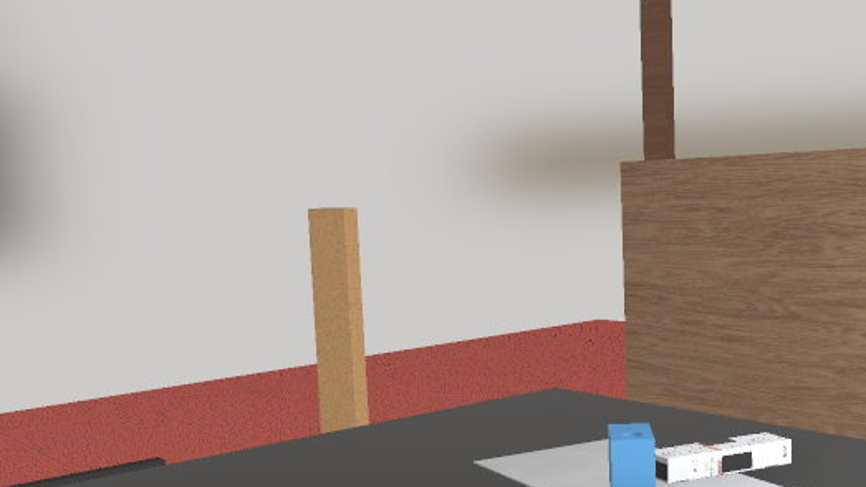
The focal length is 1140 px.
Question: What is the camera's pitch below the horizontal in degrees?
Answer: 3

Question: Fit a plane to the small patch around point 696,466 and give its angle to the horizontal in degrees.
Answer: 90

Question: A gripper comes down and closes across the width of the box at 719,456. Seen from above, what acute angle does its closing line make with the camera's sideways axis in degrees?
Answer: 67

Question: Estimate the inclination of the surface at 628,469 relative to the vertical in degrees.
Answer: 0

